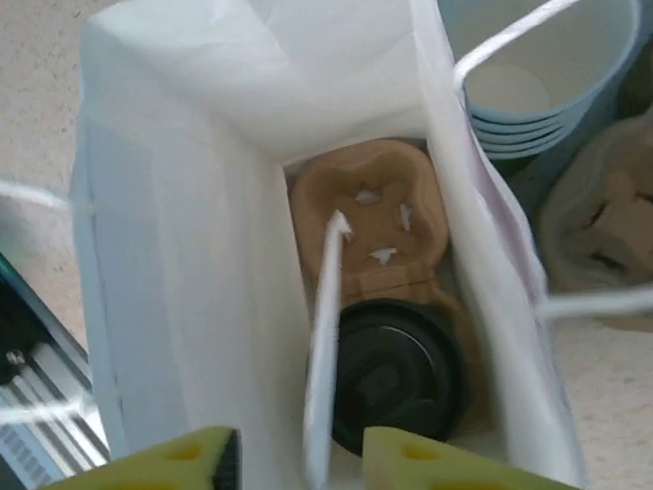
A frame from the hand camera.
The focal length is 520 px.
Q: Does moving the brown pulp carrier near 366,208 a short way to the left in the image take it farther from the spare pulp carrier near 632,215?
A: yes
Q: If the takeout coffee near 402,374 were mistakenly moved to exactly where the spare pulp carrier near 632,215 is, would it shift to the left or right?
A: right
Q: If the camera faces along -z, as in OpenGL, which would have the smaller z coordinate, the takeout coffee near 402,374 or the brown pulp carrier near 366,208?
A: the brown pulp carrier
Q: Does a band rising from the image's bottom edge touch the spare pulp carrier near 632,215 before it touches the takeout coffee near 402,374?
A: no
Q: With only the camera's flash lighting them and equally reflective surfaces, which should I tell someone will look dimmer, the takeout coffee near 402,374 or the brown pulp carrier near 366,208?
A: the brown pulp carrier
